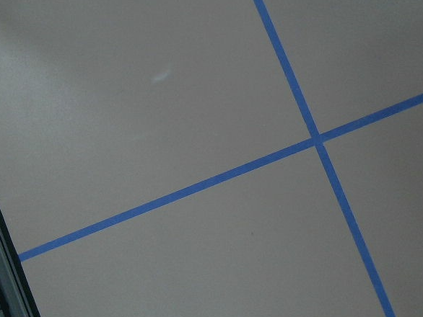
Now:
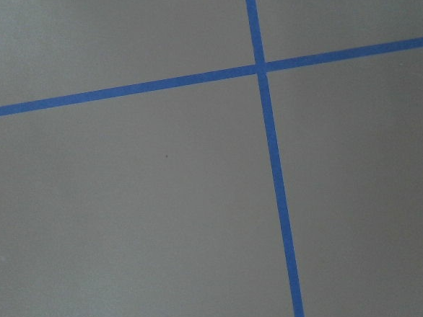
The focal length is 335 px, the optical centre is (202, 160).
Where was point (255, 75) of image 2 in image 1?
[314, 147]
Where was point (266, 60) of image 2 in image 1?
[320, 132]
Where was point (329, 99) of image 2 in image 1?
[385, 153]
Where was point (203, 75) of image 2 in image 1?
[267, 157]
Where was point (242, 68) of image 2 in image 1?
[301, 143]
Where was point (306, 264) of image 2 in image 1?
[401, 305]
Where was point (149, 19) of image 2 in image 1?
[209, 120]
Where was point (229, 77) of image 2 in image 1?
[290, 154]
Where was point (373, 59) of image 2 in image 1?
[416, 109]
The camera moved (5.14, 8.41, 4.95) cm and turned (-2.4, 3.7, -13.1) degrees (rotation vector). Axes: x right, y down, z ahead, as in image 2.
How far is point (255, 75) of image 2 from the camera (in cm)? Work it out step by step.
Match in image 1: (314, 147)
Lens distortion: small
Corrected for the turn = (314, 147) rotated by (2.4, -3.7, 13.1) degrees = (292, 156)
Shift in y = 156 - 75 = 81 px
Pixels from centre = 156 - 160 = -4 px
Depth = (focal length · move down - pixels from centre · move ahead) / shift = (335 · 8.41 - (-4) · 4.95) / 81 = (2817.35 - (-19.8)) / 81 = 2837.15 / 81 = 35.0 cm
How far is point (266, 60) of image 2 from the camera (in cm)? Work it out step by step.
Match in image 1: (320, 132)
Lens distortion: small
Corrected for the turn = (320, 132) rotated by (2.4, -3.7, 13.1) degrees = (301, 143)
Shift in y = 143 - 60 = 83 px
Pixels from centre = 143 - 160 = -17 px
Depth = (focal length · move down - pixels from centre · move ahead) / shift = (335 · 8.41 - (-17) · 4.95) / 83 = (2817.35 - (-84.15)) / 83 = 2901.5 / 83 = 35.0 cm
